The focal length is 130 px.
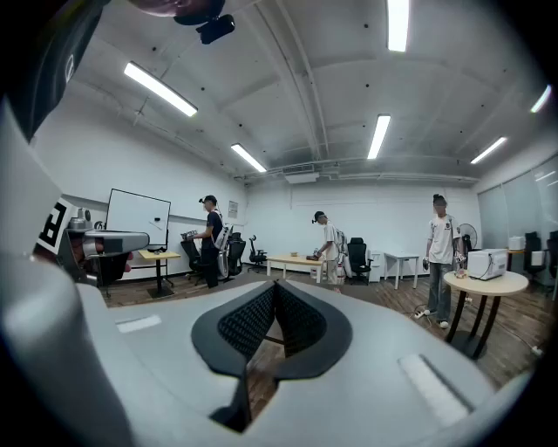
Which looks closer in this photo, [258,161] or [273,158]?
[258,161]

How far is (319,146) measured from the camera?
3176 mm

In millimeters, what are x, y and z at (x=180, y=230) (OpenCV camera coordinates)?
(-2416, 285, 2816)

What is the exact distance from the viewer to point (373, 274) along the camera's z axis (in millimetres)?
2872

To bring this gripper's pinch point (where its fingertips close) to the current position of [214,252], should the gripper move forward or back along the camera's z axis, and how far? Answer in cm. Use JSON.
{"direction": "forward", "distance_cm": 184.0}

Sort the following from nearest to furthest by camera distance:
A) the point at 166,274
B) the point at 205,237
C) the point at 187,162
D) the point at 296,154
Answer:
the point at 205,237, the point at 166,274, the point at 187,162, the point at 296,154

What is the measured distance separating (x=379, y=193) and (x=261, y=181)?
405.5 cm

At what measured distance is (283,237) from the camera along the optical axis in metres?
4.34

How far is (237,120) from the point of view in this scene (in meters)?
2.35

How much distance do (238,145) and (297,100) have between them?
54.08 inches

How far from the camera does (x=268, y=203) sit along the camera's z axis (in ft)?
15.52

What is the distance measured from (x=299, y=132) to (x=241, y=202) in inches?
125.32

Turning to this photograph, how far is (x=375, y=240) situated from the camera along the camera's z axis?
10.419 feet

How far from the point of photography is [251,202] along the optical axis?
5.06 m

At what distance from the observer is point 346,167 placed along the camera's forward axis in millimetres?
3570

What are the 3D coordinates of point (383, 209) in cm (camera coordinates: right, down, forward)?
(301.8, -24.5, 317.1)

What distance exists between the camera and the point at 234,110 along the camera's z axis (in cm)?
211.1

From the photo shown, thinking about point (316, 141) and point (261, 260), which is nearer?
point (316, 141)

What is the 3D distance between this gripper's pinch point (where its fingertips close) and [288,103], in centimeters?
297.5

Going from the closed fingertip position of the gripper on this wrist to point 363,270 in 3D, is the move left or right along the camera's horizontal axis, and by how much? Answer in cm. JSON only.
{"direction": "right", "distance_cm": 201.6}

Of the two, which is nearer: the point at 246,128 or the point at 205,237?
the point at 205,237

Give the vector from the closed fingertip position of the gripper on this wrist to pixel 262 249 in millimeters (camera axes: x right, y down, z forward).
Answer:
(-523, 1043, 4495)

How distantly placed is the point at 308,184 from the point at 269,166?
141.9 centimetres

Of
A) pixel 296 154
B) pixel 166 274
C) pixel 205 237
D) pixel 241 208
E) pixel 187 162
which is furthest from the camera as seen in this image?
pixel 241 208

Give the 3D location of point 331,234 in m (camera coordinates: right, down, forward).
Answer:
(0.930, 0.273, 2.158)

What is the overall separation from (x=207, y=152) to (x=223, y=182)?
1120mm

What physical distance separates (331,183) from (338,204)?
2.324 feet
